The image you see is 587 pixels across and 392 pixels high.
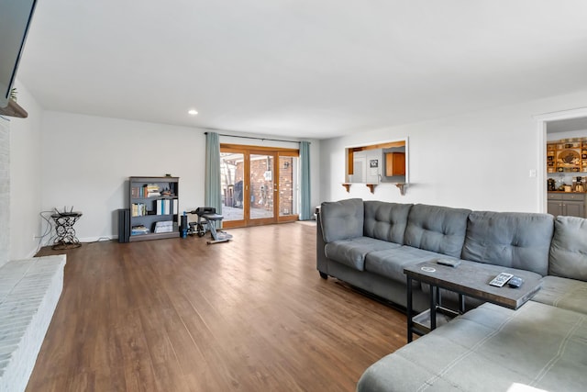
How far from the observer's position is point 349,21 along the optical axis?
2279 millimetres

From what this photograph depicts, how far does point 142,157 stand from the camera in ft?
19.6

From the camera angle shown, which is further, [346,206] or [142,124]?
[142,124]

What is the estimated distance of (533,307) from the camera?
1666 millimetres

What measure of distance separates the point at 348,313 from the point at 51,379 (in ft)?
6.75

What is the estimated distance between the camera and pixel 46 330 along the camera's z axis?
7.21 ft

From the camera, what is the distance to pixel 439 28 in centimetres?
238

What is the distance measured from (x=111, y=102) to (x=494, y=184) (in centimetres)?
647

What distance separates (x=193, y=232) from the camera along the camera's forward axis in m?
6.29

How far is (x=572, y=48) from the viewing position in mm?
2752

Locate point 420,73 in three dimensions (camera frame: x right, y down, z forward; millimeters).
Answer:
(1472, -1414, 3375)

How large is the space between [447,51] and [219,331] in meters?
3.23

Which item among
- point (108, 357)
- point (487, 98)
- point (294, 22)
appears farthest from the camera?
point (487, 98)

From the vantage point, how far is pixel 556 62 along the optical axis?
121 inches

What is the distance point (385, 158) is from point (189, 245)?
4765 mm

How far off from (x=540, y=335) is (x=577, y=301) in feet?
2.02

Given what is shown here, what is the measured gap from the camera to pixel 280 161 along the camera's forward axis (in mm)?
7957

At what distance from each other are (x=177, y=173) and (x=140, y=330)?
182 inches

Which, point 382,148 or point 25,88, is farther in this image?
point 382,148

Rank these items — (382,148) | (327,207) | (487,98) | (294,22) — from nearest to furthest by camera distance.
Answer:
(294,22) → (327,207) → (487,98) → (382,148)

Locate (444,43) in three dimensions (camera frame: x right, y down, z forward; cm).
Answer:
(137, -138, 264)

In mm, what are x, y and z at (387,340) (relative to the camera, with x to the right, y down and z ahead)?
(677, 1037, 2098)

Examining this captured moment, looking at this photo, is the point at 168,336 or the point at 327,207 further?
the point at 327,207
